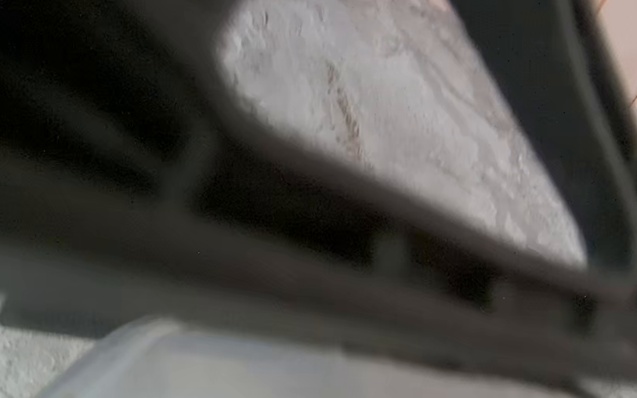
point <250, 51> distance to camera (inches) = 19.6
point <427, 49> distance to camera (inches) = 21.9
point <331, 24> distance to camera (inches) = 21.9
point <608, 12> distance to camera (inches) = 19.9
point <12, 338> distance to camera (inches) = 10.5
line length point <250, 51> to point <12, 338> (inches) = 12.5
